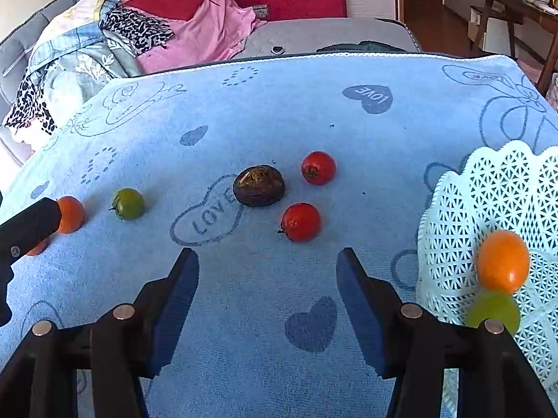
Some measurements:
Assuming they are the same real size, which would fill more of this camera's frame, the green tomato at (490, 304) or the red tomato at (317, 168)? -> The green tomato.
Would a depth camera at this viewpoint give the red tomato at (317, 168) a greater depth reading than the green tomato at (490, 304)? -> Yes.
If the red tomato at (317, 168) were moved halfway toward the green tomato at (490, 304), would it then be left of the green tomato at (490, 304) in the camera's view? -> Yes.
